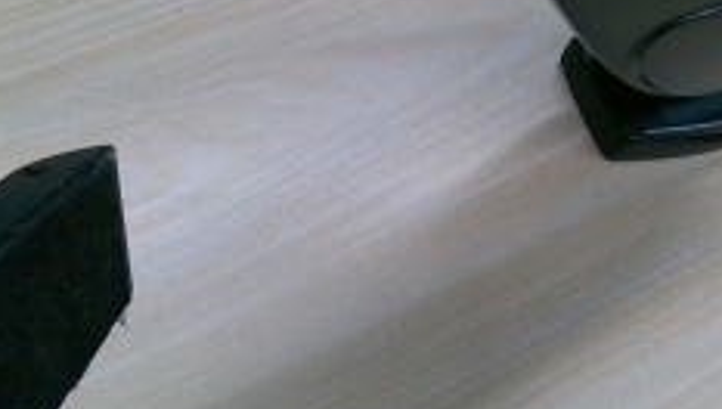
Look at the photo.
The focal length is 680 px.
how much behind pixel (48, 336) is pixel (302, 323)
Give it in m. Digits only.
0.118
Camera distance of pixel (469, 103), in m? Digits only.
0.226
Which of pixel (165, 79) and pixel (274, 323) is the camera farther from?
pixel (165, 79)
